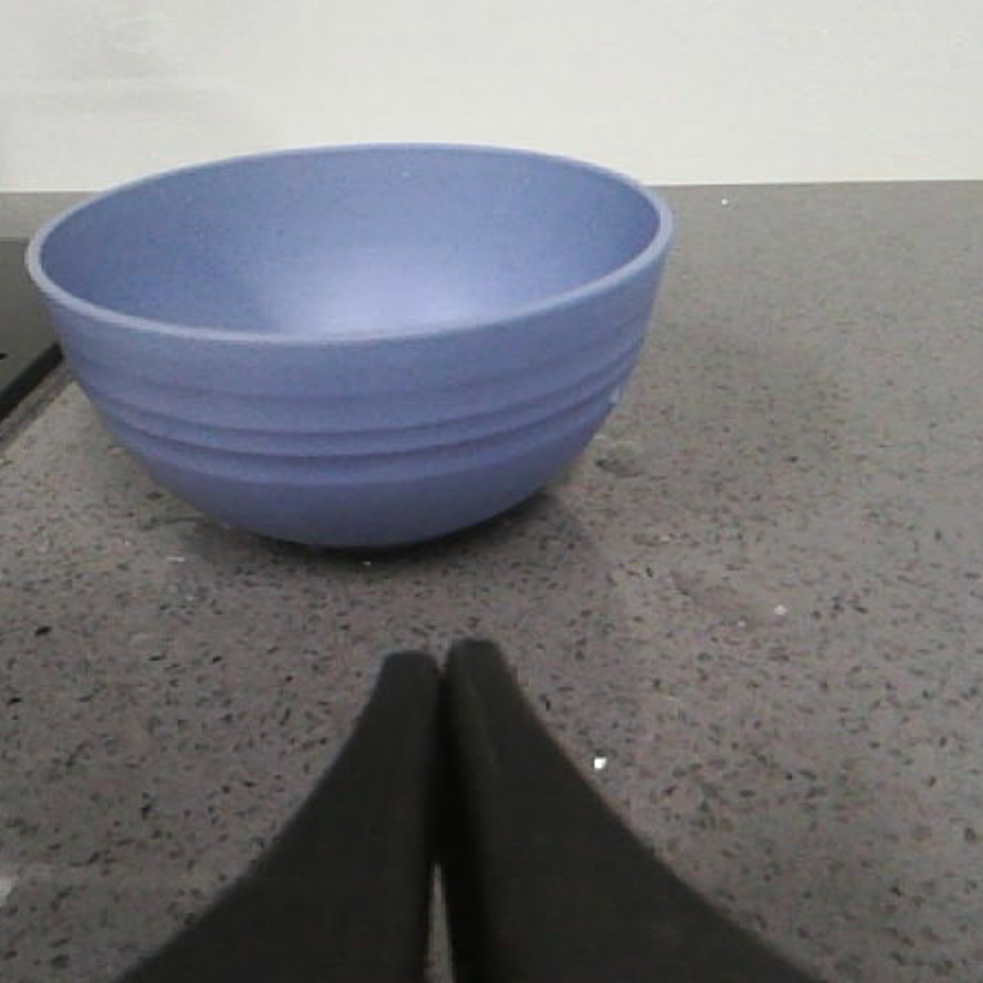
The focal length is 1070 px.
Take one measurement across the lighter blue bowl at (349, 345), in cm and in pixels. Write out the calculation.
True size ≈ 12.1 cm
Opposite edges: (62, 345), (639, 345)
Apparent size = 639 − 62 = 577 px
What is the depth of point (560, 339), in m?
0.20
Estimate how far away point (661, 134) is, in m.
0.55
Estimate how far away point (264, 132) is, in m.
0.56
